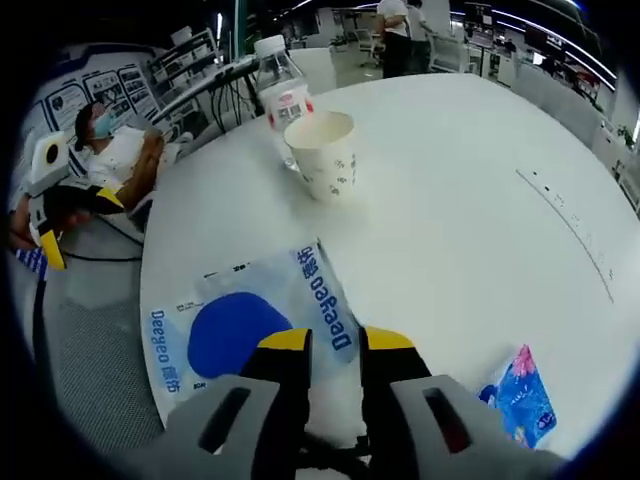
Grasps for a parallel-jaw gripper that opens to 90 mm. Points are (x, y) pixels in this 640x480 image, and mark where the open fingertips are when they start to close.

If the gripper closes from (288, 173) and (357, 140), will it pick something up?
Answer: Yes

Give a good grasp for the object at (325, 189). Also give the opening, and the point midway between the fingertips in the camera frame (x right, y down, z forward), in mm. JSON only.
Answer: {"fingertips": [[282, 164], [366, 146]], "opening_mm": 87, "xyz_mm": [-5, -80, 200]}

